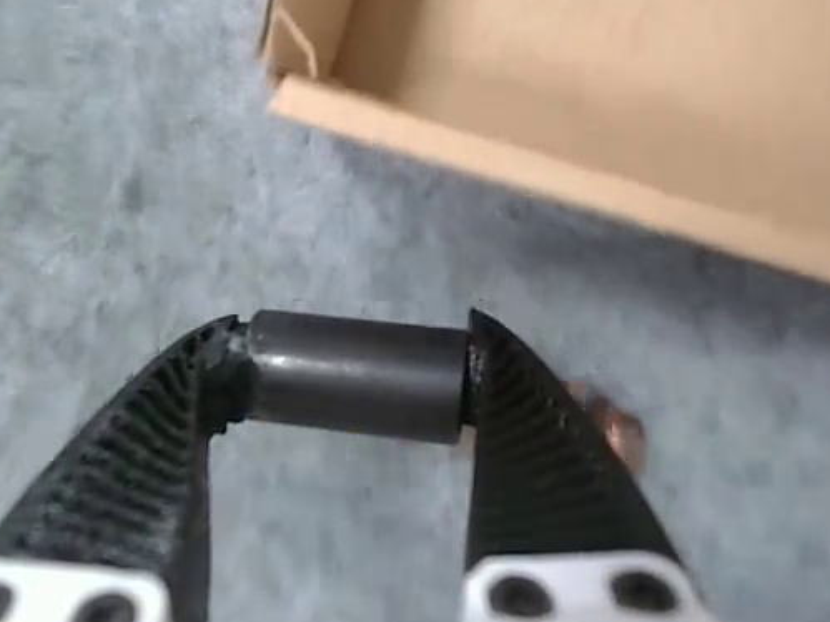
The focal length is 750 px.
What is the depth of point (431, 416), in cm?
11.2
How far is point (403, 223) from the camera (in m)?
0.148
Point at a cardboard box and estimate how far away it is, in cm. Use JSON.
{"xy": [639, 34], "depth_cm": 14.1}
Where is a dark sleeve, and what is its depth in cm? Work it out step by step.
Pixel: (348, 378)
Opposite edges: (253, 366), (464, 387)
Size in the image = √((464 - 253)² + (387 - 366)²) = 212 px
Physical size ≈ 3.2 cm
Distance = focal length × physical size / size in the image = 750 × 3.2 / 212 = 11.3 cm
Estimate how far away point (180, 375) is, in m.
0.110
